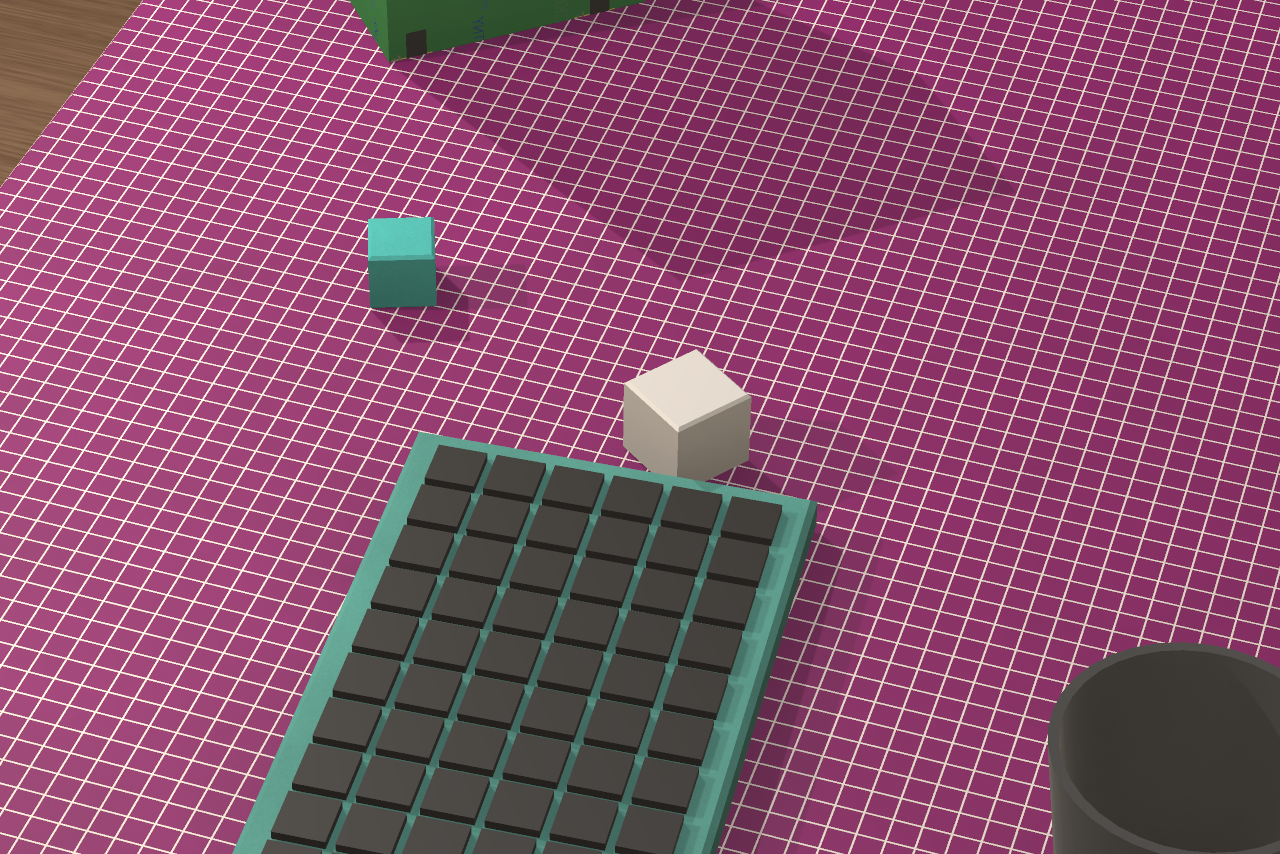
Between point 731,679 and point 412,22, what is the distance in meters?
0.349

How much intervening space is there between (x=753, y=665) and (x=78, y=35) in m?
1.697

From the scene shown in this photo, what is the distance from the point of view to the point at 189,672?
3.434ft

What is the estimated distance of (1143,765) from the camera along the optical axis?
95.2 cm

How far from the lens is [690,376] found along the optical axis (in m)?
1.107

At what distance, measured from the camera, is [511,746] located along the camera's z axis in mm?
1007

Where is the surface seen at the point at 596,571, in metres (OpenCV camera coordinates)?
(-0.013, 0.044, 1.057)

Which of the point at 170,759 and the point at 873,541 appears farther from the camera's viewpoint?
the point at 873,541

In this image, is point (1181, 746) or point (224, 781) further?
point (224, 781)

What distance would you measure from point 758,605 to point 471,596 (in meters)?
0.087

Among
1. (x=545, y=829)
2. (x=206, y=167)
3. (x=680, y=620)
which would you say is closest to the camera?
(x=545, y=829)

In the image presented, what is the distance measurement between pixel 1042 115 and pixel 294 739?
0.408 m

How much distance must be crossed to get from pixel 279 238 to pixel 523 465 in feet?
0.529

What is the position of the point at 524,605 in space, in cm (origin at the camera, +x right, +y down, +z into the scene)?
(-3.5, 5.4, 104.6)

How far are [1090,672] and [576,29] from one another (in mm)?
455

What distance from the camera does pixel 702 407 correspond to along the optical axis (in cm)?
109.6

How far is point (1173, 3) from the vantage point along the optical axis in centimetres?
131.6

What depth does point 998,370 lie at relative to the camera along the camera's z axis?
1156mm

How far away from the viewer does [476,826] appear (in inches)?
38.72

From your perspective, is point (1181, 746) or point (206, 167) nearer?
point (1181, 746)

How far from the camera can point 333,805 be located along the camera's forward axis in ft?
3.231

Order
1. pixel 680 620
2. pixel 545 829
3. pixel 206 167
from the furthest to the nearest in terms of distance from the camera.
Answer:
pixel 206 167, pixel 680 620, pixel 545 829

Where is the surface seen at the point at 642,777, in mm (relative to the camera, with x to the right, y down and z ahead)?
(1, 100, 994)
